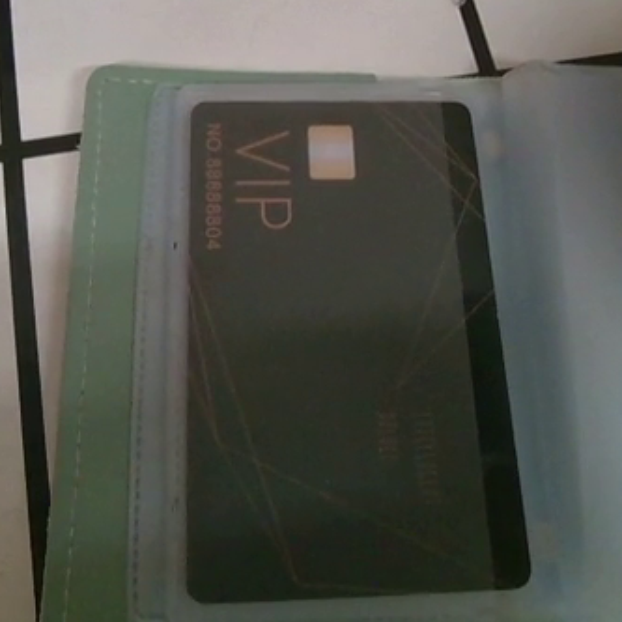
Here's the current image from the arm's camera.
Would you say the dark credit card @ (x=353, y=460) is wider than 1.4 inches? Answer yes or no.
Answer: Yes
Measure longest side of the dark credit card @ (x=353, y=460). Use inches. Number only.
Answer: 3.5
